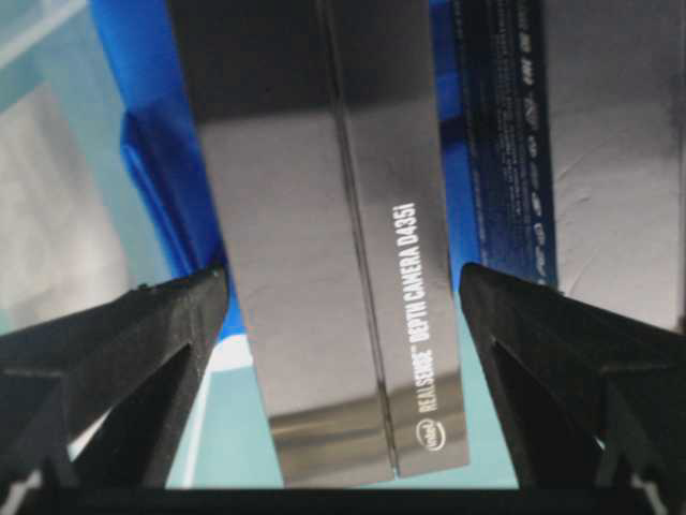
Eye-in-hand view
Quick one: depth of the spot at pixel 562,103? I need it in cm.
Answer:
about 15.1 cm
I need to know: is the spot at pixel 384,497 nearer the camera than the spot at pixel 564,49 is? Write 1 for yes and 0 for no.
Answer:
1
Okay, how far behind the spot at pixel 39,142 does the spot at pixel 87,133 sit? I need it in cm.
Answer:
about 2.5 cm
How far away does the spot at pixel 408,315 sit from the point where this was shot? I need it in cm.
Answer:
about 17.0 cm
Let me know the depth of the spot at pixel 78,278. I need it in cm.
Answer:
about 16.8 cm
